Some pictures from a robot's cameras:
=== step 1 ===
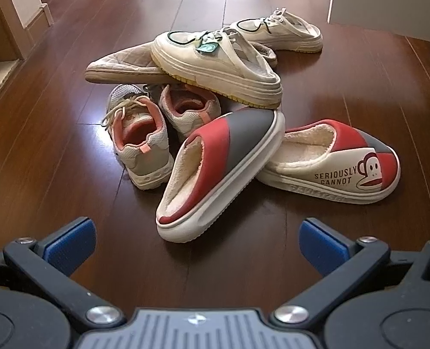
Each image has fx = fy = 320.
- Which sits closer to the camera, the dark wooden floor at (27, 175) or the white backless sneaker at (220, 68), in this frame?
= white backless sneaker
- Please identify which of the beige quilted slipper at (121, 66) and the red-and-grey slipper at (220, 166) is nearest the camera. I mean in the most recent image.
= red-and-grey slipper
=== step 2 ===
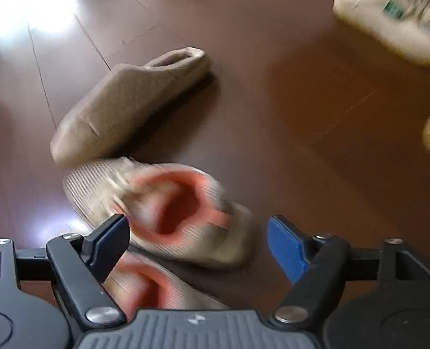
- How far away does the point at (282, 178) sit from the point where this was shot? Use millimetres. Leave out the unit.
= 387
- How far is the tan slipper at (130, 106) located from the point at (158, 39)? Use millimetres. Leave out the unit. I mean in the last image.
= 235
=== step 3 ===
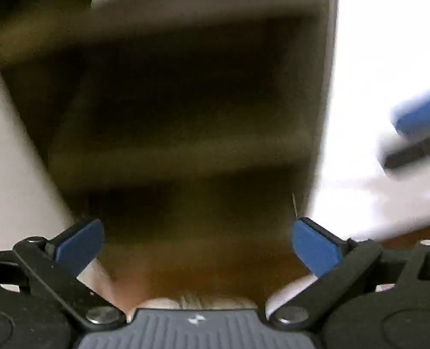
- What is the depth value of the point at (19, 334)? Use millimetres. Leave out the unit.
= 50
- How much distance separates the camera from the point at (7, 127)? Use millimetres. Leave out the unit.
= 323
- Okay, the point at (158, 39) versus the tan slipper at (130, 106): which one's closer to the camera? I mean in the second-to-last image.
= tan slipper at (130, 106)
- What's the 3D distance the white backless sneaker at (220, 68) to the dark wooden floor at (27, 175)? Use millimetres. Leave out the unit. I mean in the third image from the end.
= 424
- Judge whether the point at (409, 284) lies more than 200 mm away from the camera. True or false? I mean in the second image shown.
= false
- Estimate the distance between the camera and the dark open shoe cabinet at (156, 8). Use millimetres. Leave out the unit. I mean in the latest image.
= 308
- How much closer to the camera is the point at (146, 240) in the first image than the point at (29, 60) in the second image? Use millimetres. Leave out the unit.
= 203
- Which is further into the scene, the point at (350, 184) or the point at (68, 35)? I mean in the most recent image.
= point at (350, 184)
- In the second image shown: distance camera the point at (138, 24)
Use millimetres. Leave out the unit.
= 623
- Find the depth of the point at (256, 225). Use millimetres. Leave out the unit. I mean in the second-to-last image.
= 369
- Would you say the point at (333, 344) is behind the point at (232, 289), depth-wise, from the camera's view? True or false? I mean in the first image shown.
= false
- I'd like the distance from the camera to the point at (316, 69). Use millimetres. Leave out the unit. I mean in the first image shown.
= 691
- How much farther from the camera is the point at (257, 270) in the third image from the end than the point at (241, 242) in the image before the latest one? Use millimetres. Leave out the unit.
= 113
